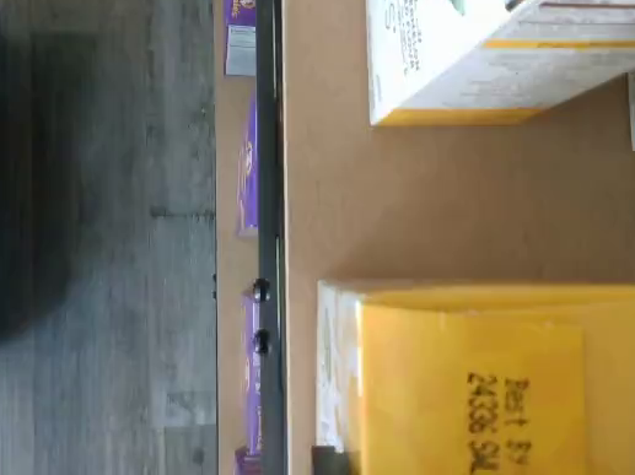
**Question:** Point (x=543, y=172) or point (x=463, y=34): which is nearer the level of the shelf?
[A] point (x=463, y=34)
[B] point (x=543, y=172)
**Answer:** B

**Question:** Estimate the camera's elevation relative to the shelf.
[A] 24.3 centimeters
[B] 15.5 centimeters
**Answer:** A

